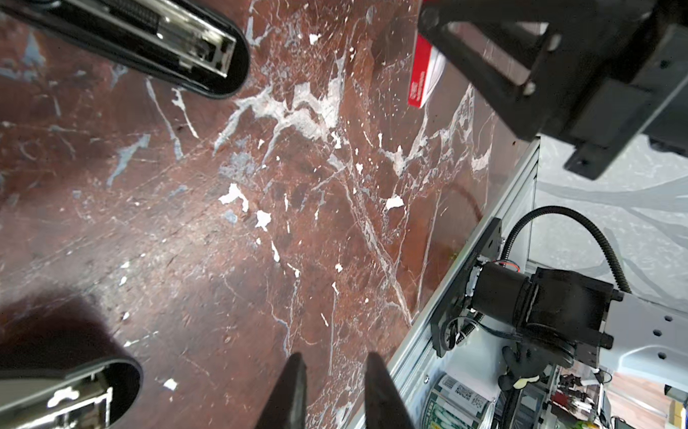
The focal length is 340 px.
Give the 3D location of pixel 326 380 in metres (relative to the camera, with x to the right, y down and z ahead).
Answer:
(-0.014, 0.116, 0.270)

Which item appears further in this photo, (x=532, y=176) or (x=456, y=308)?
(x=532, y=176)

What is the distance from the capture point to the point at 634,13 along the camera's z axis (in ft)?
0.37

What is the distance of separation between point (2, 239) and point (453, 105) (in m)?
0.32

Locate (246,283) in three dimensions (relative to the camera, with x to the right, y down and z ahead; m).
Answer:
(-0.052, 0.034, 0.185)

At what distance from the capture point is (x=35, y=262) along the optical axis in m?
0.11

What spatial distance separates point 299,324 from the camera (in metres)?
0.23

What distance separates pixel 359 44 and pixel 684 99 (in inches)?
6.04

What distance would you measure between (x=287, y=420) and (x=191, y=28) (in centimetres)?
10.6

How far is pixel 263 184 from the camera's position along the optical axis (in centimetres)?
17.6

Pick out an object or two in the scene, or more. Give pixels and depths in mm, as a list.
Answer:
- small red-and-white box (424, 70): 189 mm

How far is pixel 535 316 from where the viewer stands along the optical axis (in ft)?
1.30

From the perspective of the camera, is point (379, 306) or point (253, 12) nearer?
point (253, 12)

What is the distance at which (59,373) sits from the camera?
0.11 meters

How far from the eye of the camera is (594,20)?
119 mm

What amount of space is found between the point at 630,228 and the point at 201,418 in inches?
28.58

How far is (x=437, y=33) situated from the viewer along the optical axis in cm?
16.3

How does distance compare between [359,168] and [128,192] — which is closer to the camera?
[128,192]
